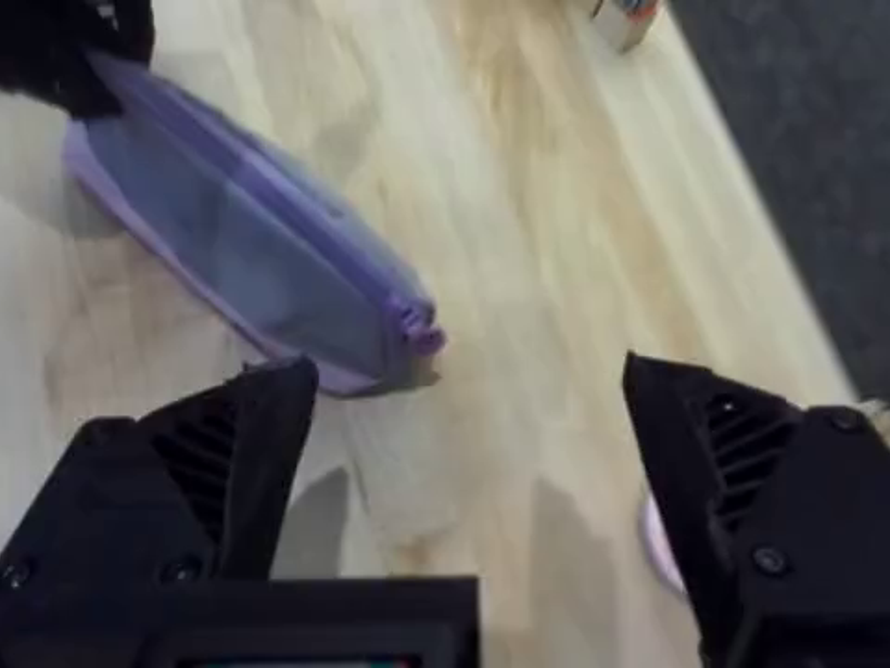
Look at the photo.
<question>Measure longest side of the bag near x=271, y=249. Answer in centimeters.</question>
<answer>18.9</answer>
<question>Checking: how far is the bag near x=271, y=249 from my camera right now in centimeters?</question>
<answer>29.6</answer>
